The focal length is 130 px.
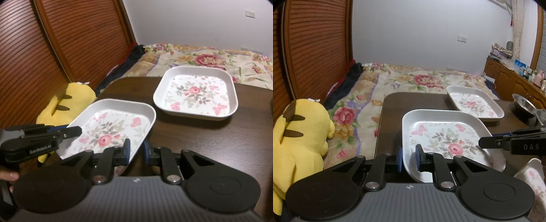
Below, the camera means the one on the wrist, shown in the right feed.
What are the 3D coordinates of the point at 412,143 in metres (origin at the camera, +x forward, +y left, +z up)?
(0.183, -0.002, -0.035)

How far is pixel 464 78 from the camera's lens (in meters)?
1.23

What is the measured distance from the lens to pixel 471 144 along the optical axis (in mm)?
195

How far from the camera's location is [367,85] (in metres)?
0.84

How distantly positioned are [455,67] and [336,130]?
206.3 cm

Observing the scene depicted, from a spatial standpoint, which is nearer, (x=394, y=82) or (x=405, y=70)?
(x=394, y=82)

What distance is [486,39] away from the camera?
1601 millimetres

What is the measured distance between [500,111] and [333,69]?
37.77 inches

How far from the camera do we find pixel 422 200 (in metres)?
0.05

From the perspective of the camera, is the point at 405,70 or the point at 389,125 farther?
the point at 405,70

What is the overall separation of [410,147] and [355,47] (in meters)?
2.07

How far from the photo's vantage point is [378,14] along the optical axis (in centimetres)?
134.9

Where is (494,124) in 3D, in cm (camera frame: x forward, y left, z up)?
(26.3, -20.3, -1.3)

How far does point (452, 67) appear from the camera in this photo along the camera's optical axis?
1.96 m

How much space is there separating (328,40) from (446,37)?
1.71m

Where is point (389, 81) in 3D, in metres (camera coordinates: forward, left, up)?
(0.965, 0.173, 0.296)

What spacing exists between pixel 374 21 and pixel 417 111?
1.94 meters

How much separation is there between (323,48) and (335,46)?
15.6 centimetres

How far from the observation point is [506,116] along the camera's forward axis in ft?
0.98

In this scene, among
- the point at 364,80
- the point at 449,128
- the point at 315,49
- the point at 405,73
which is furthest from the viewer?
the point at 405,73

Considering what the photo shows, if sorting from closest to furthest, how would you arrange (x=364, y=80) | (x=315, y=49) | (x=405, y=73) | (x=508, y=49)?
1. (x=315, y=49)
2. (x=364, y=80)
3. (x=405, y=73)
4. (x=508, y=49)

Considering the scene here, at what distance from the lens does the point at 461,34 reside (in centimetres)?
158.4
